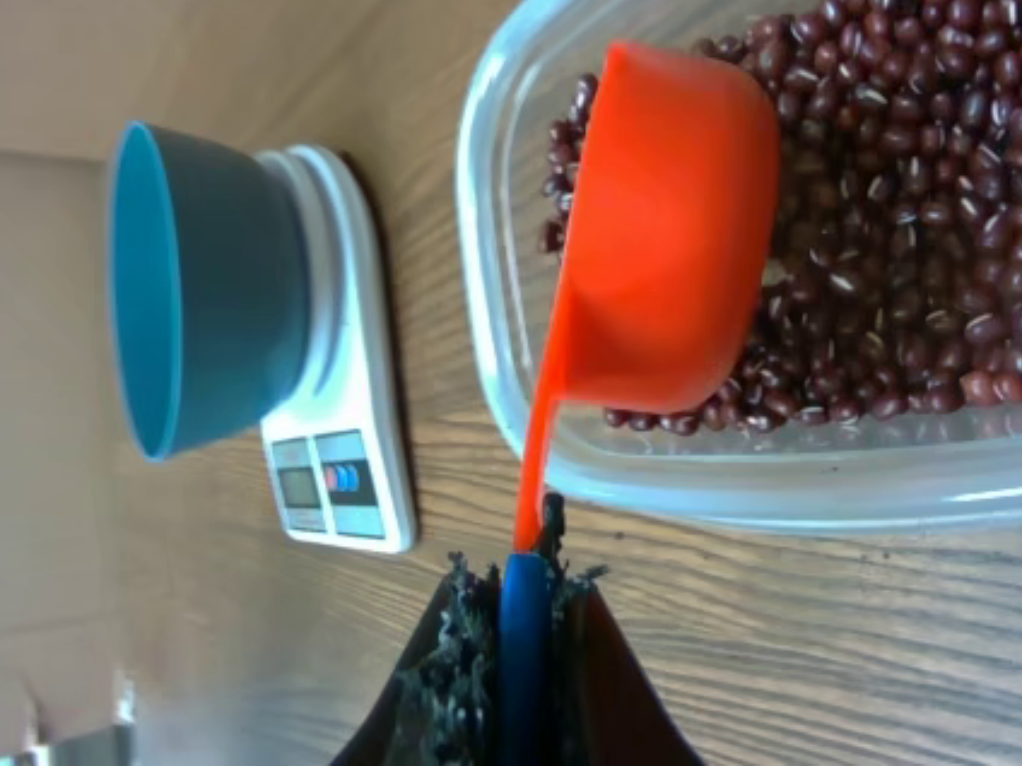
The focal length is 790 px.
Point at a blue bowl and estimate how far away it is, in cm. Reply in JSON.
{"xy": [208, 258], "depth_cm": 32.6}
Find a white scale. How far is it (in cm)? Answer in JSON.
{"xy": [333, 427], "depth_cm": 40.3}
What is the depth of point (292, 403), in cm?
40.7
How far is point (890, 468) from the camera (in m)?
0.12
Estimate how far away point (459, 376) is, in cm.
34.6
